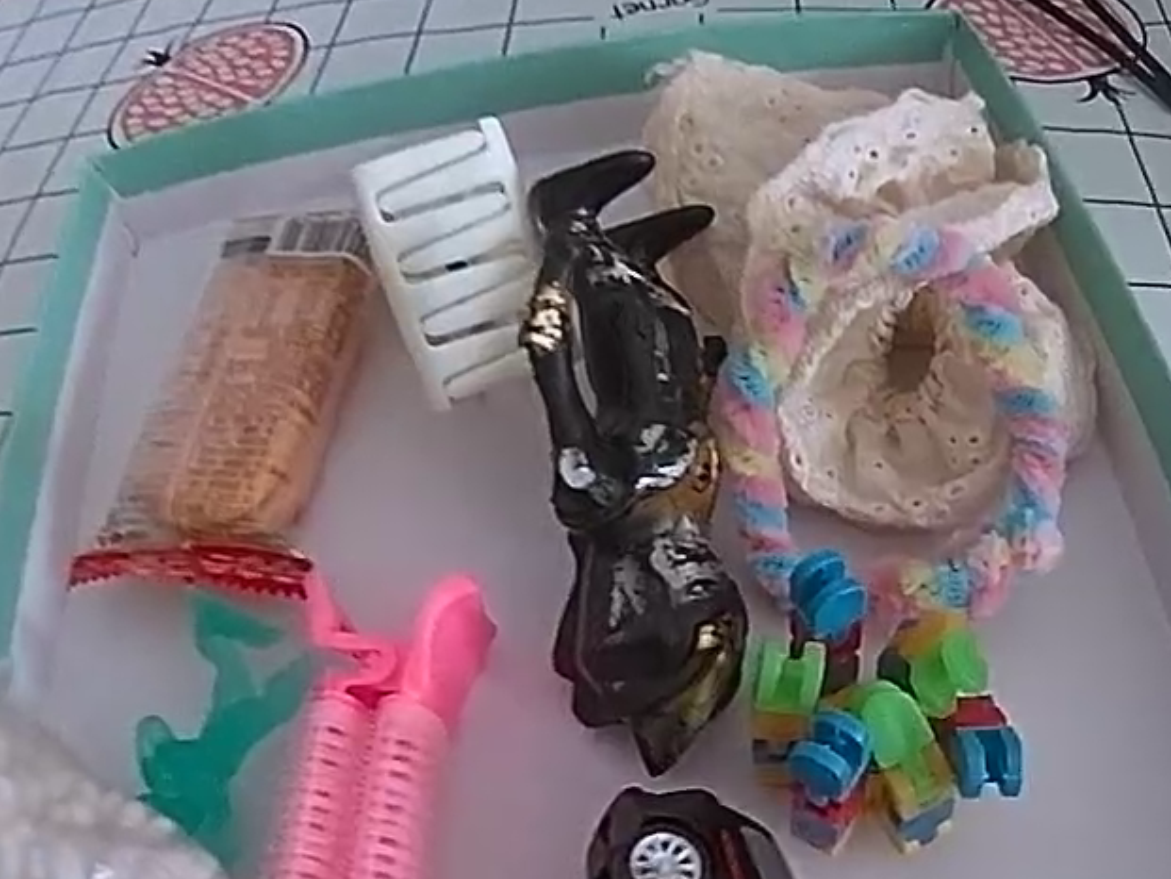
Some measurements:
Prompt: Moving the snack bar which way, right or left, would make it more off-centre in the picture? Return JSON.
Response: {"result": "left"}

Prompt: Which way, left or right, should the view swing so the shot moves off the white clip and onto the pastel scrunchie? Return JSON.
Response: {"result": "right"}

Prompt: Numbering the items starting from the image's right edge, which gets number 1, the white clip or the snack bar? Return JSON.
Response: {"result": "the white clip"}

Prompt: A vertical line sweeps across the photo from right to left. Which does it reach last, the black figurine or the pastel scrunchie? Return JSON.
Response: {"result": "the black figurine"}

